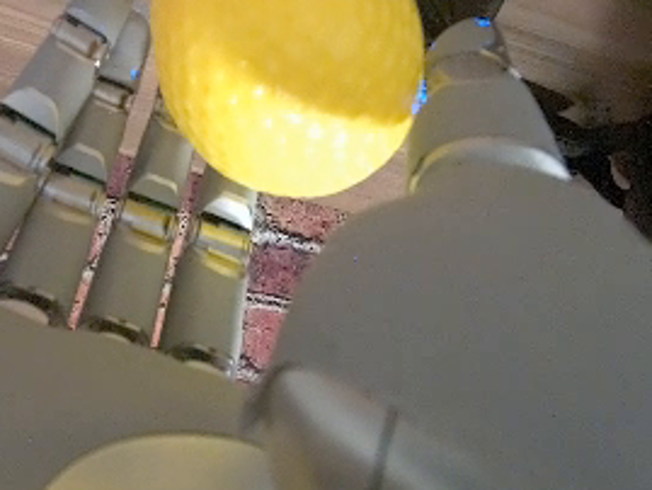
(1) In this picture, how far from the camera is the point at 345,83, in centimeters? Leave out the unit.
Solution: 11.1
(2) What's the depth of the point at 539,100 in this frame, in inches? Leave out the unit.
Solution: 15.2
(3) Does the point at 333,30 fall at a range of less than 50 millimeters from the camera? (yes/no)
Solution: no
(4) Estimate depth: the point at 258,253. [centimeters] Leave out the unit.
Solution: 60.0
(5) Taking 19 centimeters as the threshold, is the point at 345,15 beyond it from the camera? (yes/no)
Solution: no
